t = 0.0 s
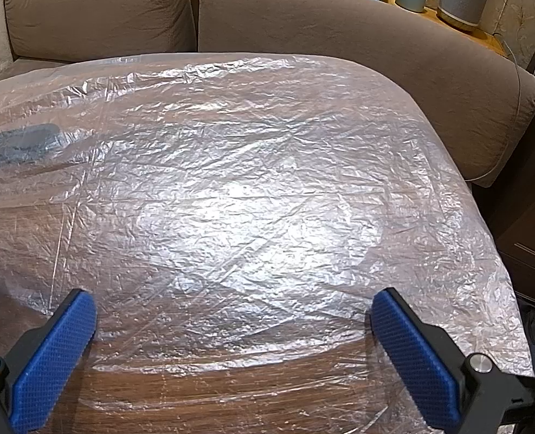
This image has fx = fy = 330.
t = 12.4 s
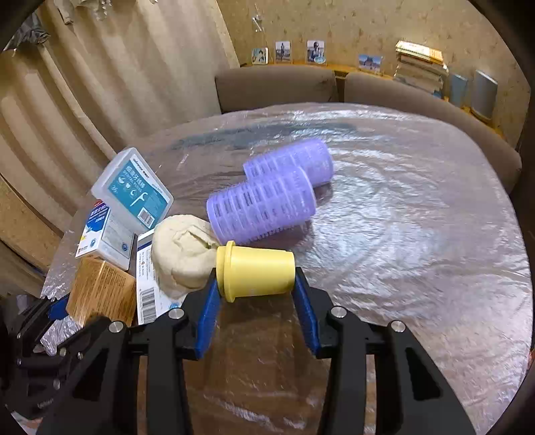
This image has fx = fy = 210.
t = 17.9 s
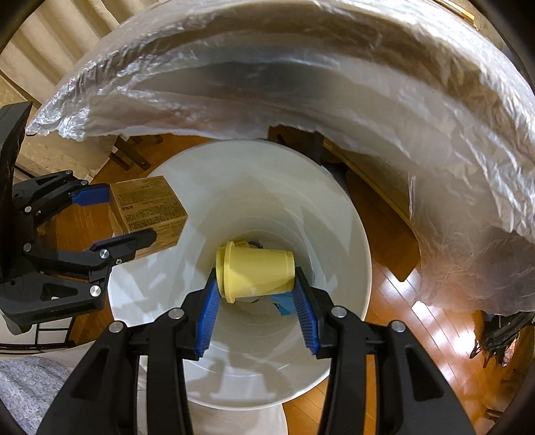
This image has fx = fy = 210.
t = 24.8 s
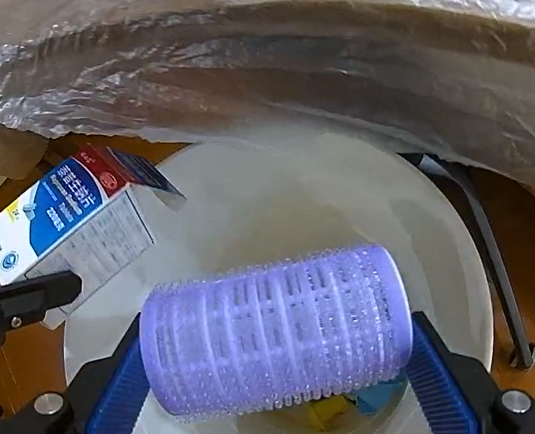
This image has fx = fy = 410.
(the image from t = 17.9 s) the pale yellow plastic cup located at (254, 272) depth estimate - 10.0 cm.
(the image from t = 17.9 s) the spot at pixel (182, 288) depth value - 27.9 cm.
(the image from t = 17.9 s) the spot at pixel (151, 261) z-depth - 24.6 cm.
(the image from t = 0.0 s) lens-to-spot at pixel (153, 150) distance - 15.1 cm.
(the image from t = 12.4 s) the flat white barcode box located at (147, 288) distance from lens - 14.0 cm.
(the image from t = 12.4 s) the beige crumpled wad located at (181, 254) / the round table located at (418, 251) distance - 16.6 cm.
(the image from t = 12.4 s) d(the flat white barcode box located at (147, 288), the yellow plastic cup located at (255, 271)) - 9.5 cm.
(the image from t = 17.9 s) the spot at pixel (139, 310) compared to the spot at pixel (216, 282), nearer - The spot at pixel (216, 282).
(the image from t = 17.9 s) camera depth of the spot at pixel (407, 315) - 72.2 cm.
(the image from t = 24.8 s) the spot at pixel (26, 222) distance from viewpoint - 14.8 cm.
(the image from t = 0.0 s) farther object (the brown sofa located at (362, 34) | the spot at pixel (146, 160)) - The brown sofa located at (362, 34).
